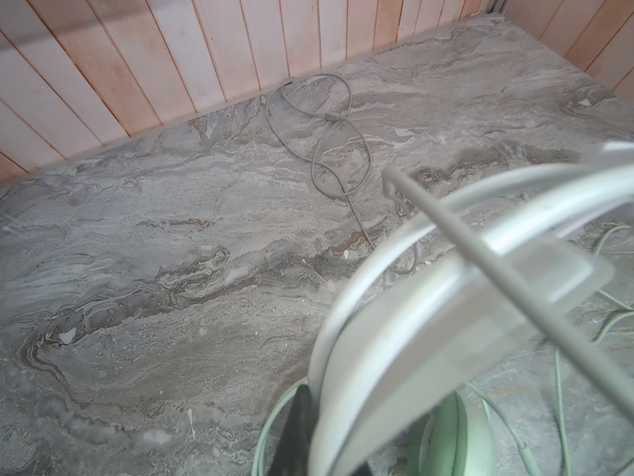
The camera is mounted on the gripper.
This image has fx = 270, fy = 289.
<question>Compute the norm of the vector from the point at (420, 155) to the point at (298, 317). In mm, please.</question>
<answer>330 mm</answer>
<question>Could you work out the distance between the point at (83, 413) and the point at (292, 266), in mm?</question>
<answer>294 mm</answer>
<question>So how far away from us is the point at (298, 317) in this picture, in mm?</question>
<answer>350 mm</answer>
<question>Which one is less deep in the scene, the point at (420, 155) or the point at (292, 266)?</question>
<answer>The point at (292, 266)</answer>
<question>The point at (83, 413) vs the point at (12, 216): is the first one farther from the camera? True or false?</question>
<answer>False</answer>
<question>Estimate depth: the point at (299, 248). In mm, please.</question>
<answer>395 mm</answer>
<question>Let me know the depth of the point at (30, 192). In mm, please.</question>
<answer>458 mm</answer>
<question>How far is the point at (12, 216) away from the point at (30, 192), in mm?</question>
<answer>44 mm</answer>
